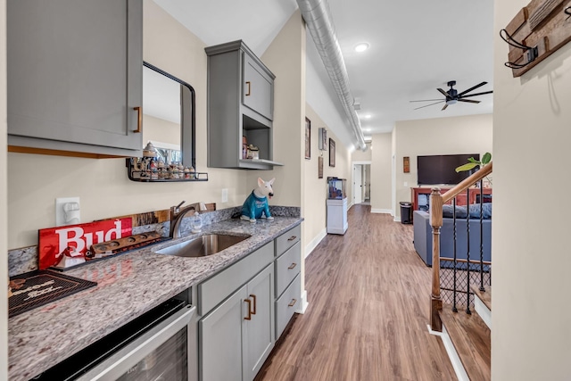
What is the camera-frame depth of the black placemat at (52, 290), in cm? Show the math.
Edges: (8, 316), (96, 283)
Actual size parallel to the image plane ≈ 32.4 cm
Size in the image = √((96 - 8)² + (316 - 283)²) = 94 px
Focal length ≈ 250 px
Distance = focal length × actual size / size in the image = 250 × 32.4 / 94 = 86.2 cm
